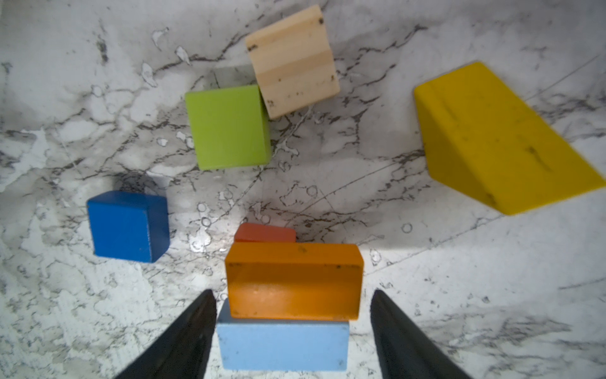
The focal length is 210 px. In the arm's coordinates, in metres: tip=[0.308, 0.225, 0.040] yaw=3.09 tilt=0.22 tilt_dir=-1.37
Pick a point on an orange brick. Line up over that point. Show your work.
Orange brick: pixel (294, 282)
Spot straight below the gripper: (292, 303)
Error right in the image ≈ 0.001 m
Error up in the image ≈ 0.012 m
Image right, in the arm's axes = (cos(yaw), sin(yaw)) = (cos(3.09), sin(3.09)) = (-0.999, 0.052)
Image up, in the arm's axes = (-sin(yaw), cos(yaw)) = (-0.052, -0.999)
Move = error right × image right + error up × image up = 0.001 × (-0.999, 0.052) + 0.012 × (-0.052, -0.999) = (-0.002, -0.012) m
Target = tip + move = (0.308, 0.225) + (-0.002, -0.012) = (0.306, 0.213) m
Distance to move = √((-0.002)² + (-0.012)²) = 0.012 m
Lined up before moving (within 0.02 m)? 0.012 < 0.02, so yes
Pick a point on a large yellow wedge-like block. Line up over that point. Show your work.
Large yellow wedge-like block: pixel (498, 137)
Spot straight below the gripper: (292, 303)
Error right in the image ≈ 0.073 m
Error up in the image ≈ 0.068 m
Image right, in the arm's axes = (cos(yaw), sin(yaw)) = (cos(3.09), sin(3.09)) = (-0.999, 0.052)
Image up, in the arm's axes = (-sin(yaw), cos(yaw)) = (-0.052, -0.999)
Move = error right × image right + error up × image up = 0.073 × (-0.999, 0.052) + 0.068 × (-0.052, -0.999) = (-0.076, -0.064) m
Target = tip + move = (0.308, 0.225) + (-0.076, -0.064) = (0.232, 0.161) m
Distance to move = √((-0.076)² + (-0.064)²) = 0.099 m
Lined up before moving (within 0.02 m)? 0.099 ≥ 0.02, so no
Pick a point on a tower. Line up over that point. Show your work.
Tower: pixel (282, 341)
Spot straight below the gripper: (292, 303)
Error right in the image ≈ -0.004 m
Error up in the image ≈ -0.017 m
Image right, in the arm's axes = (cos(yaw), sin(yaw)) = (cos(3.09), sin(3.09)) = (-0.999, 0.052)
Image up, in the arm's axes = (-sin(yaw), cos(yaw)) = (-0.052, -0.999)
Move = error right × image right + error up × image up = -0.004 × (-0.999, 0.052) + (-0.017) × (-0.052, -0.999) = (0.005, 0.017) m
Target = tip + move = (0.308, 0.225) + (0.005, 0.017) = (0.313, 0.242) m
Distance to move = √(0.005² + 0.017²) = 0.018 m
Lined up before moving (within 0.02 m)? 0.018 < 0.02, so yes
